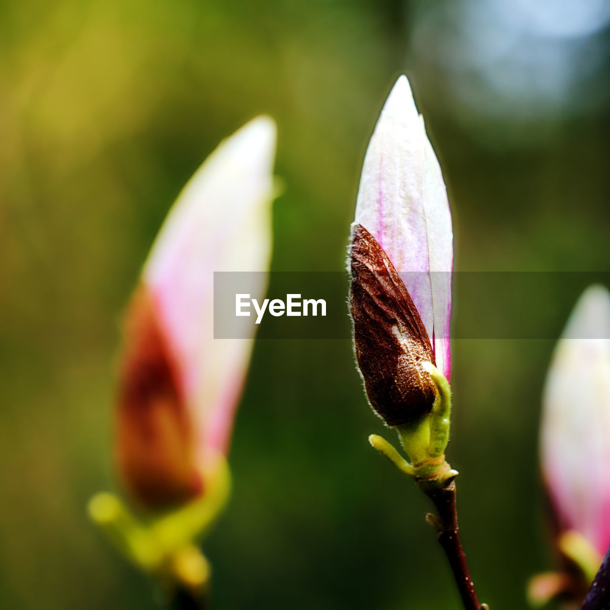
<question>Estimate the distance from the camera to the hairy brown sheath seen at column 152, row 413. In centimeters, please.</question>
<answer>13.2 centimetres</answer>
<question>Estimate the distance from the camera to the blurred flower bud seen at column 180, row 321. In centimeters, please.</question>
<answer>13.5 centimetres</answer>
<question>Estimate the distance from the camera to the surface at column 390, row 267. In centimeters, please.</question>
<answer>9.1 centimetres</answer>
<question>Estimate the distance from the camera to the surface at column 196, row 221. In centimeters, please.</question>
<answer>13.5 centimetres</answer>
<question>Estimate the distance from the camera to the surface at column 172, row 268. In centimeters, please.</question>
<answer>13.4 centimetres</answer>
